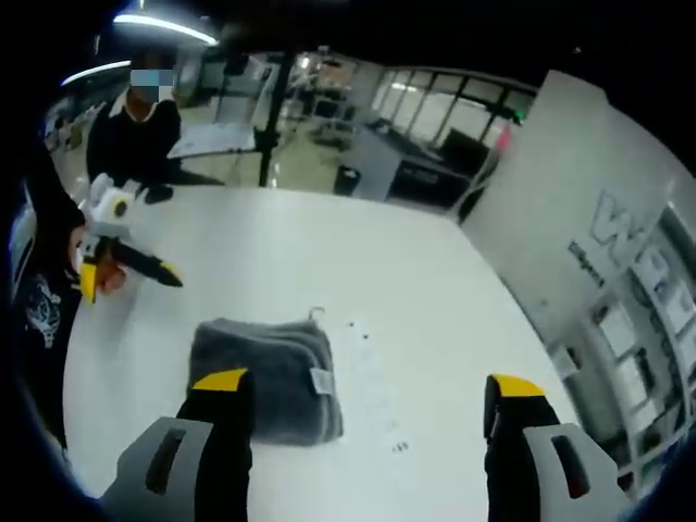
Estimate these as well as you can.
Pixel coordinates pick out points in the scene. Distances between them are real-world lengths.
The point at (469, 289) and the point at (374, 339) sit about 14.4 in from each other.
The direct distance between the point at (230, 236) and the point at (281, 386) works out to 14.2 in.
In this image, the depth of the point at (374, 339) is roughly 15.7 in.
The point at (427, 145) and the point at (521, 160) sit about 46.2 in from each other.
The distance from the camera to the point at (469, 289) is 24.2 in.
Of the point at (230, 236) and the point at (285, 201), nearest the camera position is the point at (230, 236).
